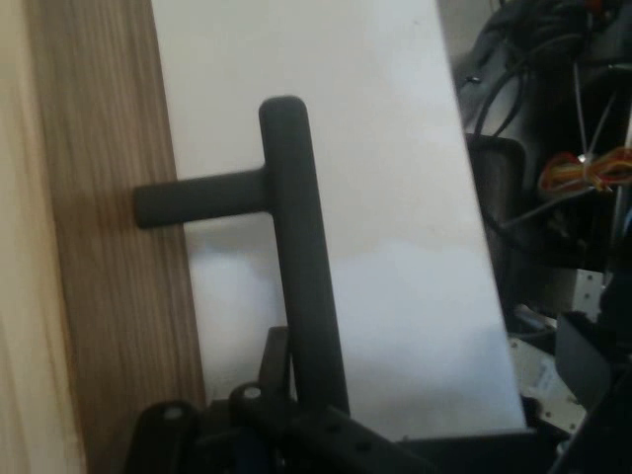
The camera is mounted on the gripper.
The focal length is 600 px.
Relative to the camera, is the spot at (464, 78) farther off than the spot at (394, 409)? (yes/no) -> yes
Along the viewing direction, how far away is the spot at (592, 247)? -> about 56.1cm
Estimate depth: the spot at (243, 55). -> about 25.3cm
